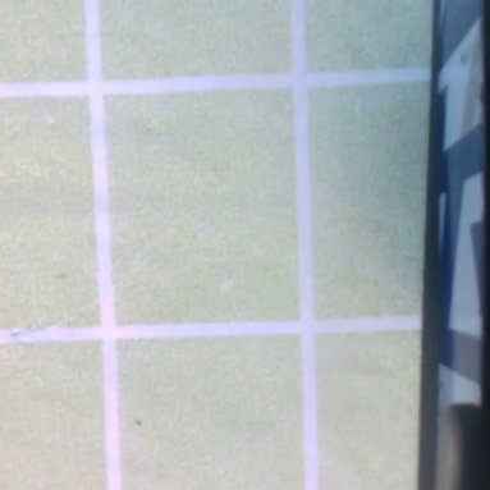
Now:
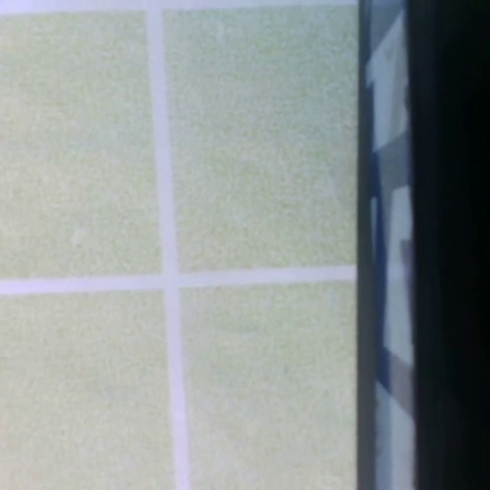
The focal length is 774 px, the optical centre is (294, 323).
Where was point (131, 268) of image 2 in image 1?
[272, 314]
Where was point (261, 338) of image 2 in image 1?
[388, 380]
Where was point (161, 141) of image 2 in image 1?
[303, 202]
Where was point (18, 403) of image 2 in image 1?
[168, 436]
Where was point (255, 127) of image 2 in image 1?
[387, 189]
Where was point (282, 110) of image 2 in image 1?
[411, 174]
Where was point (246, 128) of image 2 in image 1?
[378, 190]
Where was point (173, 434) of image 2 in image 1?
[305, 467]
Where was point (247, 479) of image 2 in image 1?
out of view
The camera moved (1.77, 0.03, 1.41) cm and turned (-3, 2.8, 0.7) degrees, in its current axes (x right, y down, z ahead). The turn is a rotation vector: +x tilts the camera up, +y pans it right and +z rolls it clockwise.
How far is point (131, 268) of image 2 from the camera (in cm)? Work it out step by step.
Match in image 1: (272, 314)
Lens distortion: small
With the camera's turn undone = (272, 314) rotated by (3, -2.8, -0.7) degrees = (234, 274)
Disparity in x = 234 - 131 = 103 px
Pixels from centre = 234 - 294 = -60 px
Depth = (focal length * move right - pixels from centre * move ahead) / disparity = (774 * 1.77 - (-60) * 1.41) / 103 = (1369.98 - (-84.6)) / 103 = 1454.58 / 103 = 14.1 cm
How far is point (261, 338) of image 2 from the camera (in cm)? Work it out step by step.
Match in image 1: (388, 380)
Lens distortion: small
With the camera's turn undone = (388, 380) rotated by (3, -2.8, -0.7) degrees = (350, 338)
Disparity in x = 350 - 261 = 89 px
Pixels from centre = 350 - 294 = 56 px
Depth = (focal length * move right - pixels from centre * move ahead) / disparity = (774 * 1.77 - 56 * 1.41) / 89 = (1369.98 - 78.96) / 89 = 1291.02 / 89 = 14.5 cm
